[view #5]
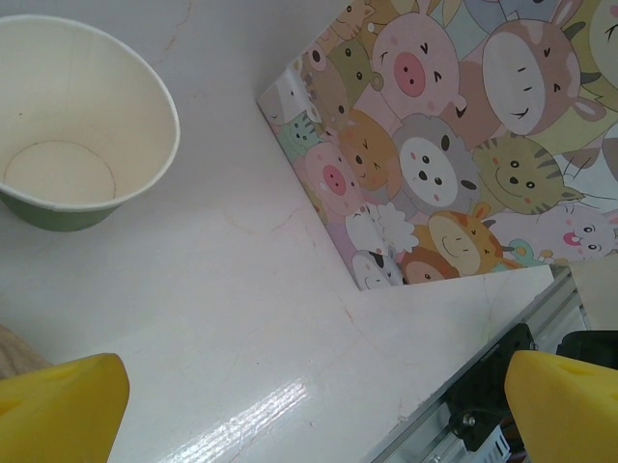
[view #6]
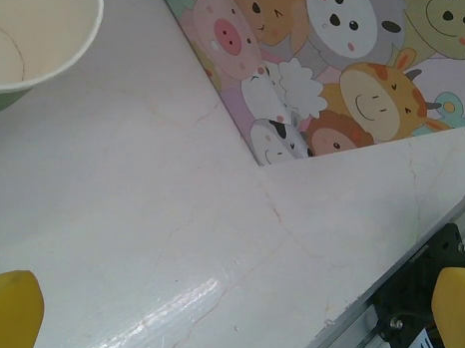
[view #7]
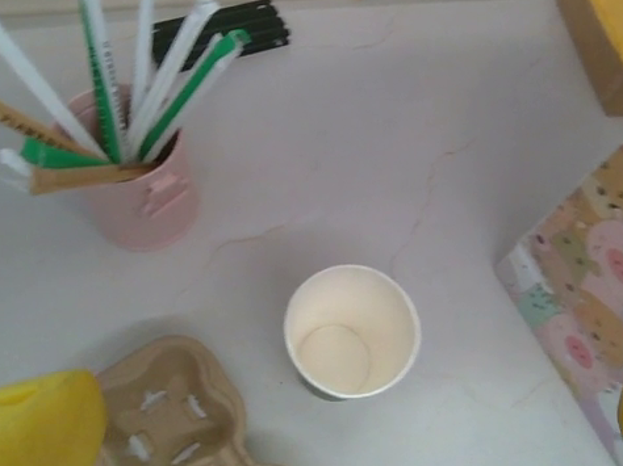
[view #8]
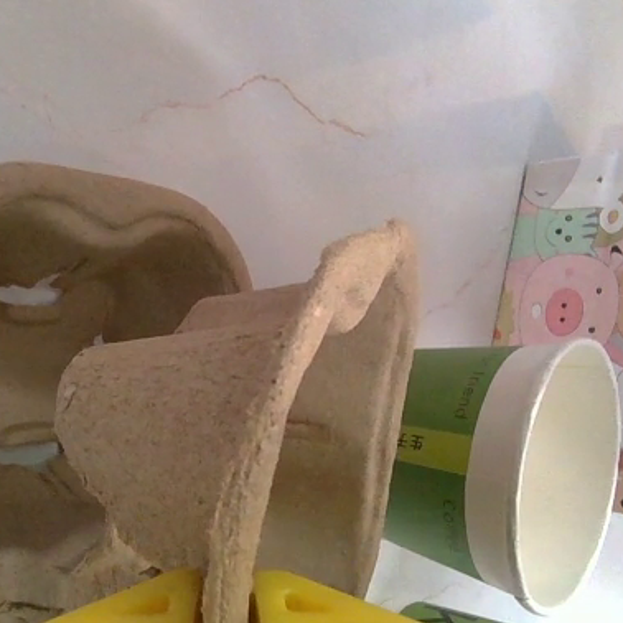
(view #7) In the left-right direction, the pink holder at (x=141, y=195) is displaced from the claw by 15.7 cm to the left.
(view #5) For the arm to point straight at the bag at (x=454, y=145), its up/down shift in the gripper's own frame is 2.0 cm up.
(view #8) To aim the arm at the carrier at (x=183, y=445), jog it 0.7 cm to the left and 1.8 cm up.
